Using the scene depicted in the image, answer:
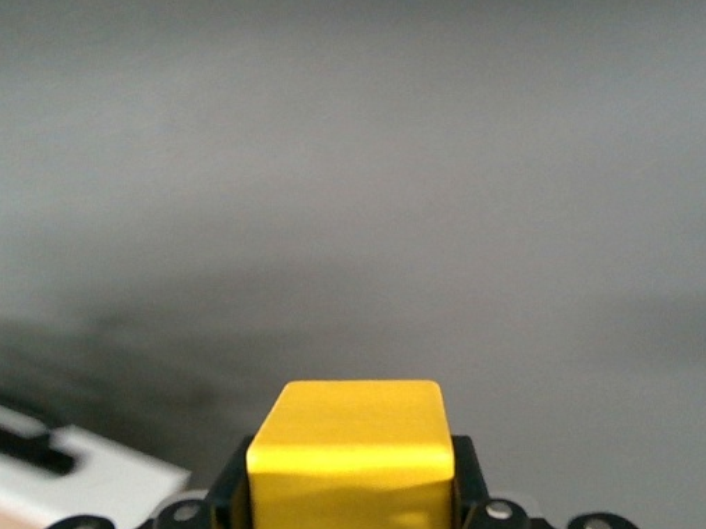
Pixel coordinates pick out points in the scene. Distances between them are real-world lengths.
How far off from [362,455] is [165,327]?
41.5cm

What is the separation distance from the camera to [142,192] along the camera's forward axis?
47.1 centimetres

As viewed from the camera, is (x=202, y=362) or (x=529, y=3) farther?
(x=202, y=362)

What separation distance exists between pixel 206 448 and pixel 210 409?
0.044 m

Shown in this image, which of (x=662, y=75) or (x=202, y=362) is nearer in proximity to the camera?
(x=662, y=75)

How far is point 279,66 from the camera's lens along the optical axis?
0.424 m

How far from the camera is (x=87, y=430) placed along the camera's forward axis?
54.4cm

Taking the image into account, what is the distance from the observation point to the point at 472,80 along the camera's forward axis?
1.307 feet

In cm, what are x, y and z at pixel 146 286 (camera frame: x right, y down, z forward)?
(-18.4, 2.0, 49.2)

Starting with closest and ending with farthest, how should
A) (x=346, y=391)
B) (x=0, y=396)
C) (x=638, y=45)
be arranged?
1. (x=346, y=391)
2. (x=638, y=45)
3. (x=0, y=396)

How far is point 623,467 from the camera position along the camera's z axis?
0.446 metres

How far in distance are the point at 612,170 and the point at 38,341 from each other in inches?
21.03

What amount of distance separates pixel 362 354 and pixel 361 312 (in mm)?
38

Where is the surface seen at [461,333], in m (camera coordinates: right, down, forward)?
(0.091, 0.058, 0.446)

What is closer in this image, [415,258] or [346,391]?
[346,391]

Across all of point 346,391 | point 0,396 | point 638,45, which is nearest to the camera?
point 346,391

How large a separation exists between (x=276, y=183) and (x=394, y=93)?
11.8 cm

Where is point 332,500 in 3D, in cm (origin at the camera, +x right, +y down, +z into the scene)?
(-0.5, 5.4, 12.2)

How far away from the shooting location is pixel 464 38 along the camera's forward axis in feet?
1.289

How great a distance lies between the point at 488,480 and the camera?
0.474m

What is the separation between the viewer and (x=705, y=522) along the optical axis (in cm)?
44.4

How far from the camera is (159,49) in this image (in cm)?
43.9

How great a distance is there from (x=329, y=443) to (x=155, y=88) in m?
0.401
